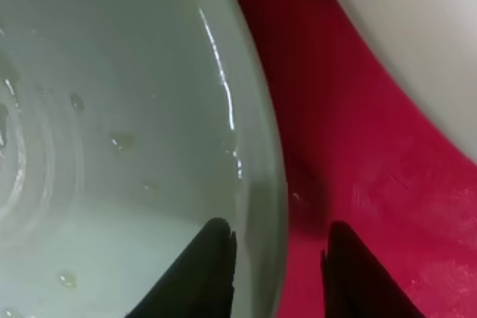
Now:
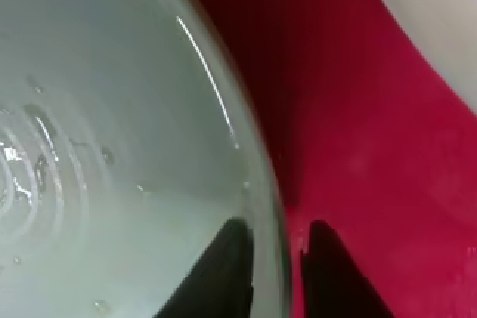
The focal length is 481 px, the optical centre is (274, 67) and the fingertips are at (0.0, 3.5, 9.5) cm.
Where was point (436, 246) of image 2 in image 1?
[392, 253]
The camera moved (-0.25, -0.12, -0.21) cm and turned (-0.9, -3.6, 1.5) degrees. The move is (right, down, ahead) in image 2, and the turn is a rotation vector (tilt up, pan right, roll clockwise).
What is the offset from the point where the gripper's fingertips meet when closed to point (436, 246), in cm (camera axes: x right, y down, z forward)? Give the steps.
Match in image 1: (392, 253)
Lens distortion: small
With the camera's turn undone = (392, 253) rotated by (0.9, 3.6, -1.5) degrees = (429, 244)
Shift in x = 429 - 436 = -7 px, too small to triangulate
Depth ≈ 10.2 cm
Right of the camera = (x - centre x) * depth / focal length = (436 - 274) * 10.2 / 481 = 3.4 cm
Down from the camera = (y - centre y) * depth / focal length = (246 - 67) * 10.2 / 481 = 3.8 cm
From the fingertips = (right, down, depth) - fingertips = (3.4, 3.8, 10.2) - (0.0, 3.5, 9.5) = (3.4, 0.3, 0.7) cm
Is that point where the fingertips would close? maybe
